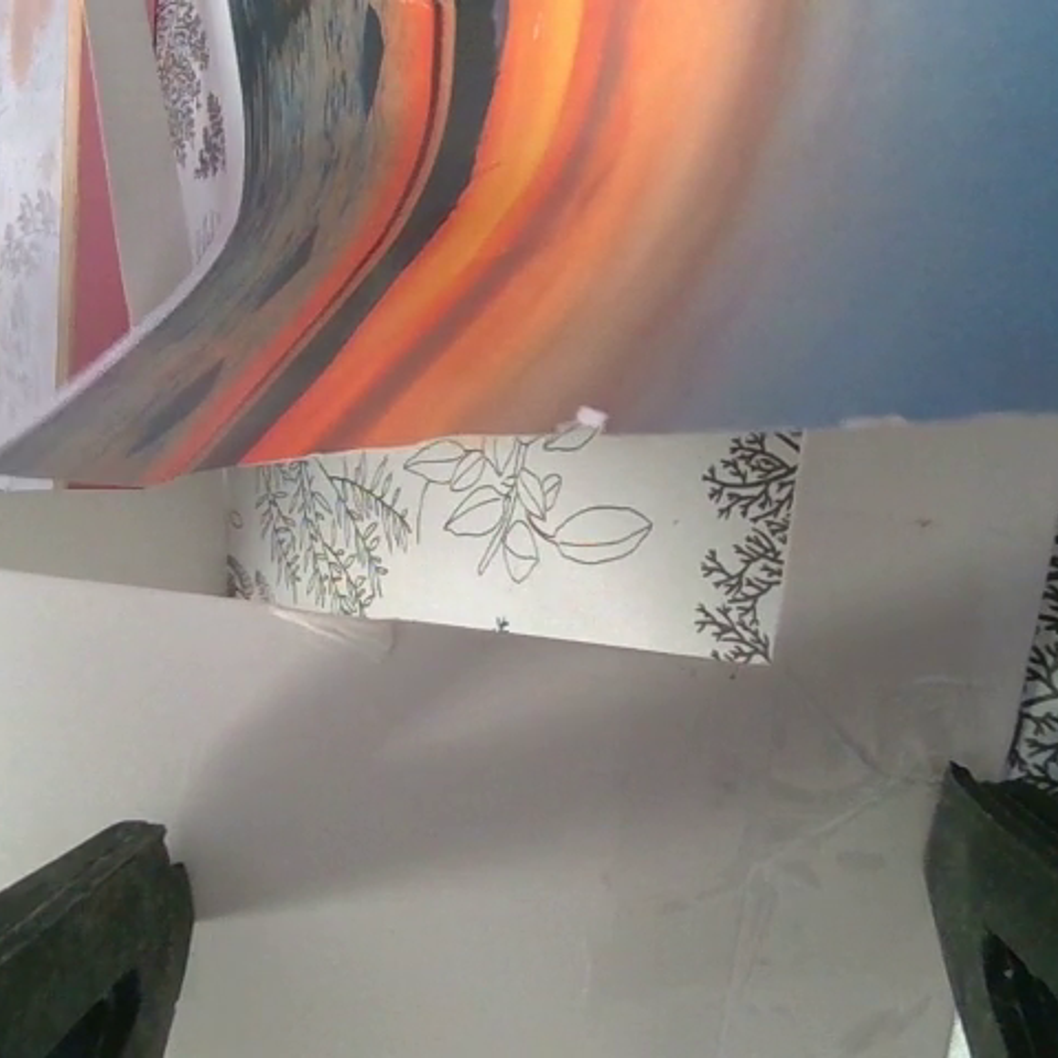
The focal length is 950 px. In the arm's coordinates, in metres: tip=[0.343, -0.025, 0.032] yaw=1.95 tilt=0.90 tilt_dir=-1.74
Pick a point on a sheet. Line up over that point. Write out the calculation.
Sheet: pixel (728, 214)
Going straight down, the gripper lands at: (567, 873)
Error right in the picture: about -0.002 m
Error up in the picture: about 0.073 m
Picture right, in the arm's axes = (cos(yaw), sin(yaw)) = (cos(1.95), sin(1.95)) = (-0.370, 0.929)
Picture up, in the arm's axes = (-sin(yaw), cos(yaw)) = (-0.929, -0.370)
Move = error right * picture right + error up * picture up = -0.002 * (-0.370, 0.929) + 0.073 * (-0.929, -0.370) = (-0.067, -0.029) m
Target = tip + move = (0.343, -0.025) + (-0.067, -0.029) = (0.276, -0.054) m
Distance to move = sqrt((-0.067)^2 + (-0.029)^2) = 0.073 m
Already lined up (within 0.02 m)? 0.073 >= 0.02, so no
